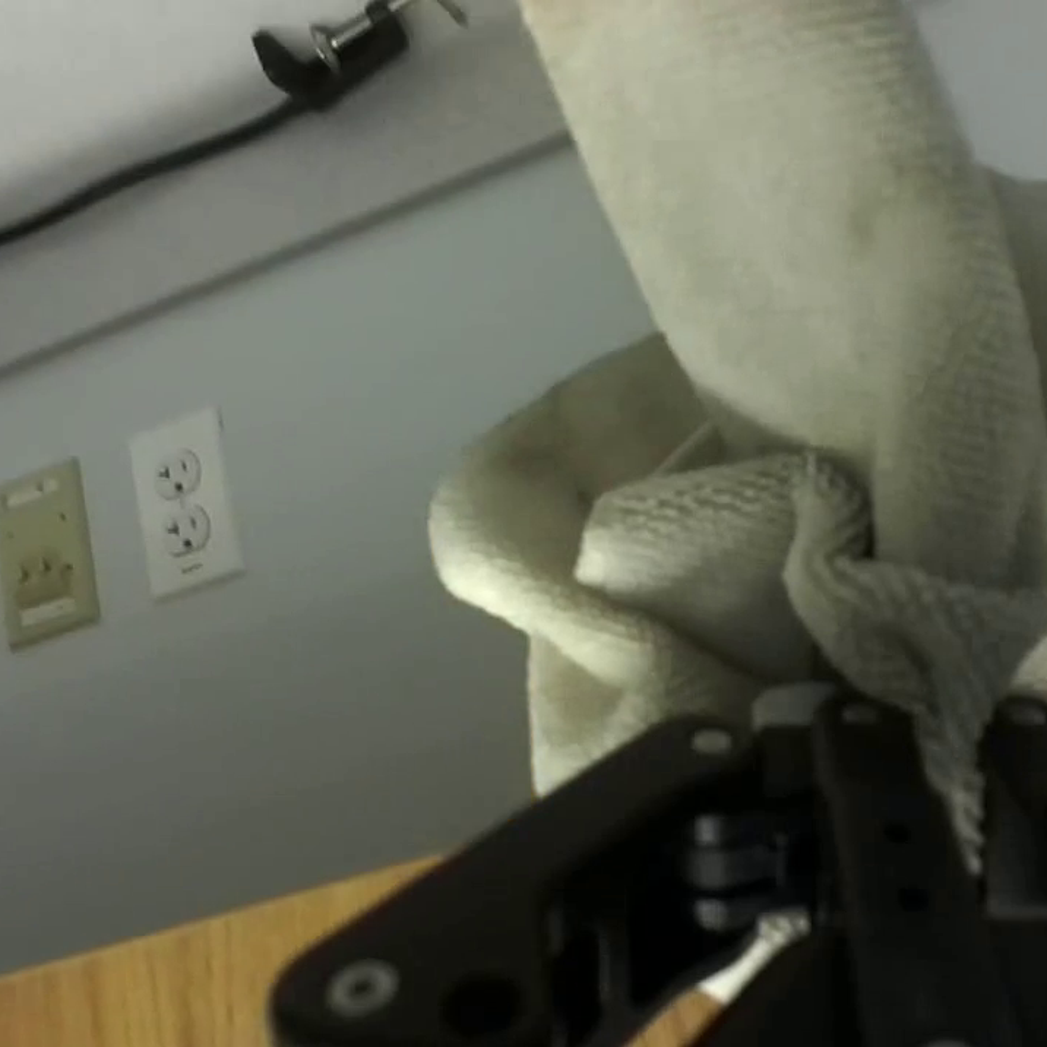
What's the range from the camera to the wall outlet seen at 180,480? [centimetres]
Looks like 72.5 centimetres.
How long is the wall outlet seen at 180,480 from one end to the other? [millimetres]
It's 117 millimetres long.
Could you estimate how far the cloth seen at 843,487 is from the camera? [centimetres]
Estimated at 14.8 centimetres.
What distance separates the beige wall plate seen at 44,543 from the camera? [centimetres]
That's 74.2 centimetres.
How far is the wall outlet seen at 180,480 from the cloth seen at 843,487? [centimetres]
roughly 67.9 centimetres
